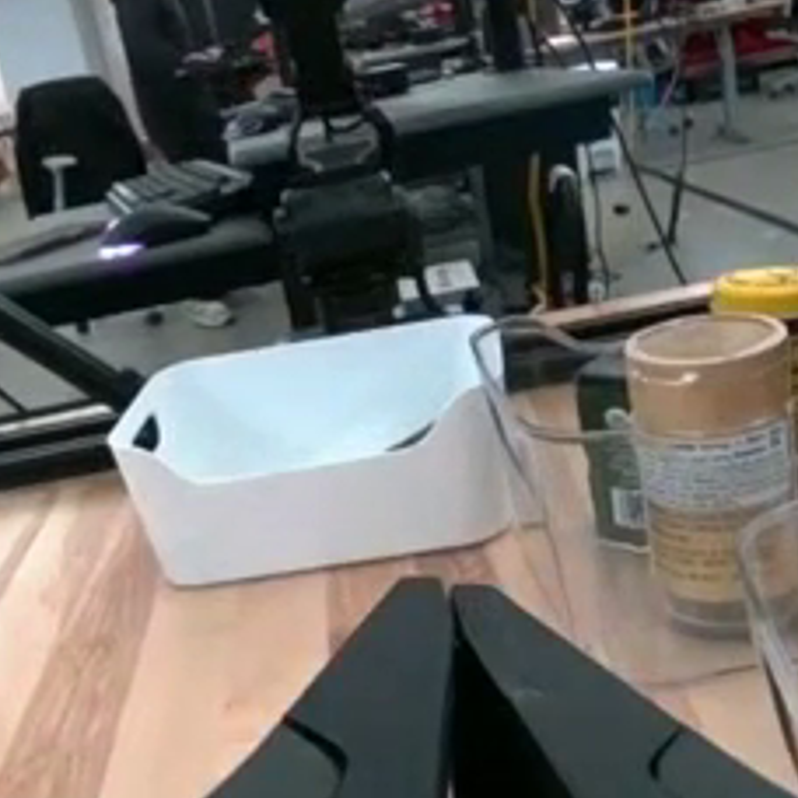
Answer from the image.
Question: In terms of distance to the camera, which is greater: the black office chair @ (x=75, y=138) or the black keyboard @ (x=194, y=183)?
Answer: The black office chair

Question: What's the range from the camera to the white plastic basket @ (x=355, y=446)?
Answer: 66.7 cm

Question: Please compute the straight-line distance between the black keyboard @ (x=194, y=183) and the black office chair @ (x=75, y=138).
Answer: 318.9 cm

